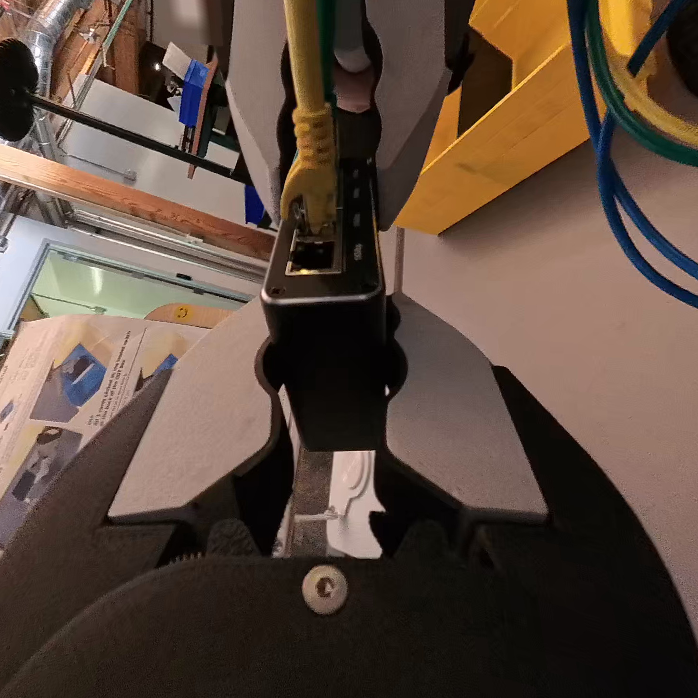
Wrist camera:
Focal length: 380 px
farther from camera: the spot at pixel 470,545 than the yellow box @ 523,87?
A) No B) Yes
A
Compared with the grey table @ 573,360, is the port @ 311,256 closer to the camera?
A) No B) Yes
B
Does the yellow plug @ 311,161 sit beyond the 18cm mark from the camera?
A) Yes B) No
B
